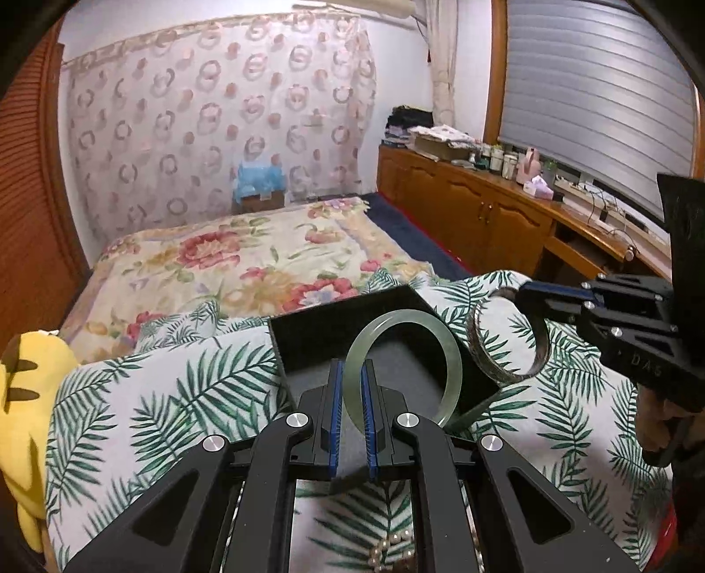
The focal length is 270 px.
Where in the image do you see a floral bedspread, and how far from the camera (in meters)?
(247, 259), 0.900 meters

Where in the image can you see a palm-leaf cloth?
(176,388)

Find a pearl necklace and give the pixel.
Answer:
(392, 547)

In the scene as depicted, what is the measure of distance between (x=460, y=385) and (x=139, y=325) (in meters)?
0.804

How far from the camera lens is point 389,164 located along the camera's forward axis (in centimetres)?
193.7

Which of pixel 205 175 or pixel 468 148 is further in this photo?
pixel 205 175

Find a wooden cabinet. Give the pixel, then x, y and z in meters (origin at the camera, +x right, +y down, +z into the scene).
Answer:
[485,211], at (0.719, -0.480, 1.287)

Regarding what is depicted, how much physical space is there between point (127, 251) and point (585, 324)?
52.70 inches

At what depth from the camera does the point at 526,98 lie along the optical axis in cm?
111.1

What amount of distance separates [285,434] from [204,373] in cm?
18.4

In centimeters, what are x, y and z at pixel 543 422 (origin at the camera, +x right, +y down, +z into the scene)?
(17.9, 11.5, 18.8)

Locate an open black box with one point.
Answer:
(317, 335)

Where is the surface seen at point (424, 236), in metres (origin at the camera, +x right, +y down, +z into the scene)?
(0.305, -0.268, 1.091)

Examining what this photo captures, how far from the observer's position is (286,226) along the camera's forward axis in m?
1.110

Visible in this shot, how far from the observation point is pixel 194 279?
2.585 feet

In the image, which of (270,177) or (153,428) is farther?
(270,177)

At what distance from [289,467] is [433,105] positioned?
91.59 inches

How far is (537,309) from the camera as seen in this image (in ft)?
0.445

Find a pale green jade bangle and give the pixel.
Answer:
(408,313)

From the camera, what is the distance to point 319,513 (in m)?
0.138

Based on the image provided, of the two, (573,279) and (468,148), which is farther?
(468,148)

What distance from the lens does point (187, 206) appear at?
1.590m

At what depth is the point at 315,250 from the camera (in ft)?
3.179
